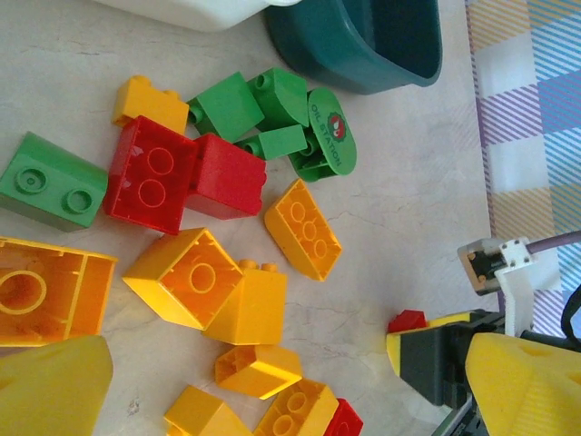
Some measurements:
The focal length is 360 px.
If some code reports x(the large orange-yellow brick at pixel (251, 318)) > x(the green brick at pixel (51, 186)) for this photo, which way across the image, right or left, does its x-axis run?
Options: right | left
right
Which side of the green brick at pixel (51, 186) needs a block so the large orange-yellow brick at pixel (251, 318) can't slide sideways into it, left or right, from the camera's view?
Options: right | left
right
